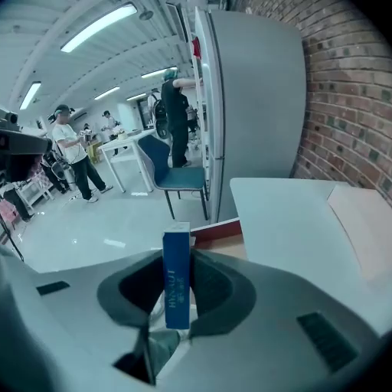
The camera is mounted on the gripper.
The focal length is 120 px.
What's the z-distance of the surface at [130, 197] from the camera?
1.47 m
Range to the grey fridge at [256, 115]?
0.50 m
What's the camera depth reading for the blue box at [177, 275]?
0.08 m
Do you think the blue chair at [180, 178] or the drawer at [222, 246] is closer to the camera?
the drawer
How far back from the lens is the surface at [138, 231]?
1.04 m
